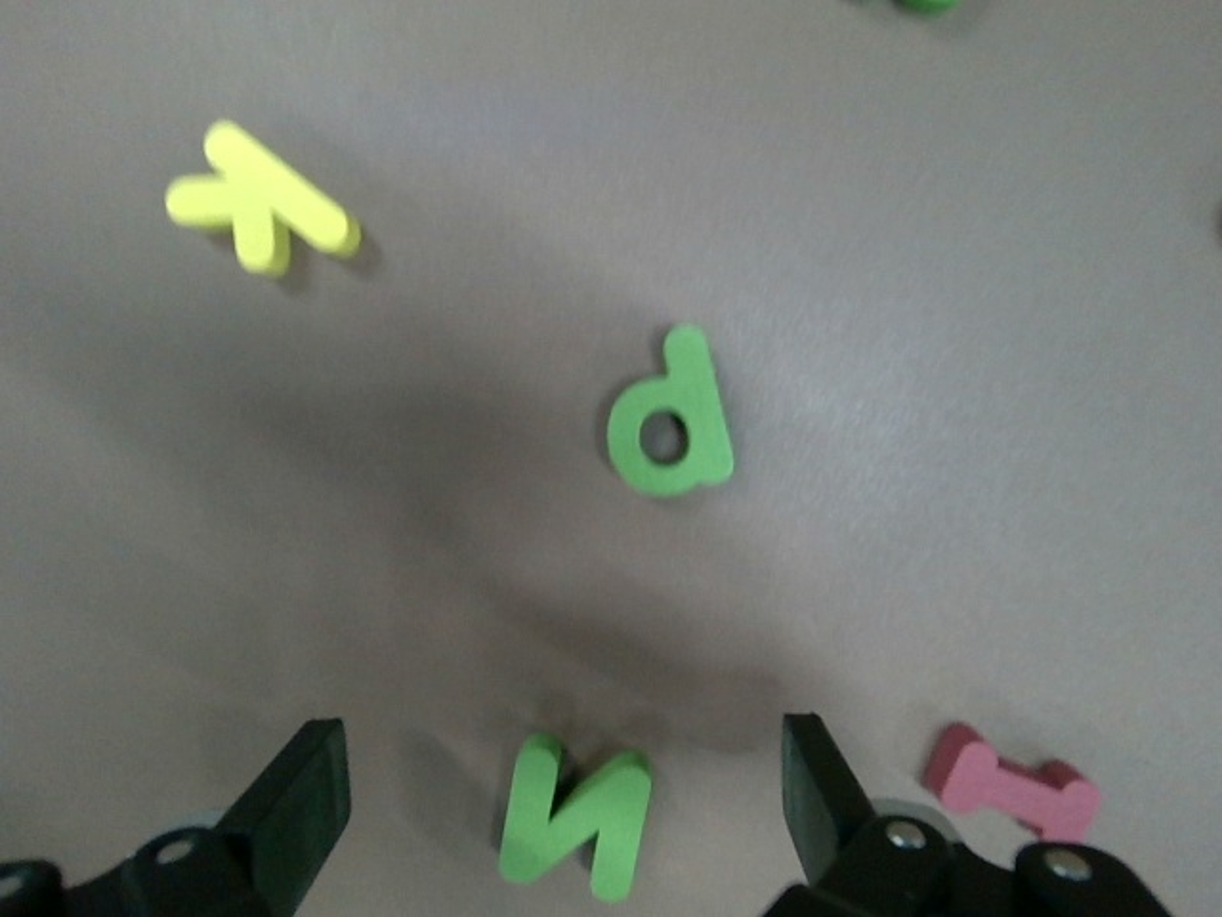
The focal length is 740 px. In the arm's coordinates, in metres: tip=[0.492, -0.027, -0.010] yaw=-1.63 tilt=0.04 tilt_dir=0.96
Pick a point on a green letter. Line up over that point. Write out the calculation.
Green letter: pixel (604, 810)
Spot straight below the gripper: (566, 730)
Offset right in the image ≈ 0.009 m
Offset up in the image ≈ -0.014 m
Image right, in the arm's axes = (cos(yaw), sin(yaw)) = (cos(-1.63), sin(-1.63)) = (-0.059, -0.998)
Image up, in the arm's axes = (-sin(yaw), cos(yaw)) = (0.998, -0.059)
Move = offset right × image right + offset up × image up = 0.009 × (-0.059, -0.998) + (-0.014) × (0.998, -0.059) = (-0.015, -0.008) m
Target = tip + move = (0.492, -0.027) + (-0.015, -0.008) = (0.477, -0.035) m
Length of the move = √((-0.015)² + (-0.008)²) = 0.017 m
Lined up to begin with (within 0.02 m)? 0.017 < 0.02, so yes
